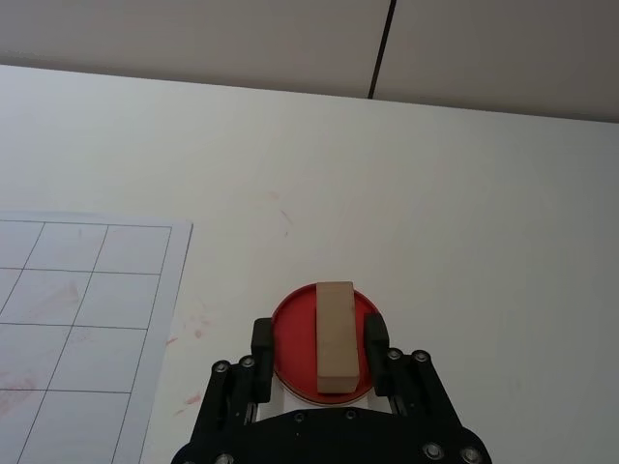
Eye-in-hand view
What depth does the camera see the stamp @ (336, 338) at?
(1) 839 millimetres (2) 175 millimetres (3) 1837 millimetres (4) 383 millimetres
(2)
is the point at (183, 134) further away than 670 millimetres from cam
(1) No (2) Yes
(1)
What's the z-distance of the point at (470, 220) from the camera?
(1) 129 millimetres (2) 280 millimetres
(2)
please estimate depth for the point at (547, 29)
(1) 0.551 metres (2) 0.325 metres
(2)
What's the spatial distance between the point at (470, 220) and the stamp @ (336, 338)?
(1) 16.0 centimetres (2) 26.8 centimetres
(1)
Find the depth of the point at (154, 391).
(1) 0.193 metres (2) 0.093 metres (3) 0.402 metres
(1)
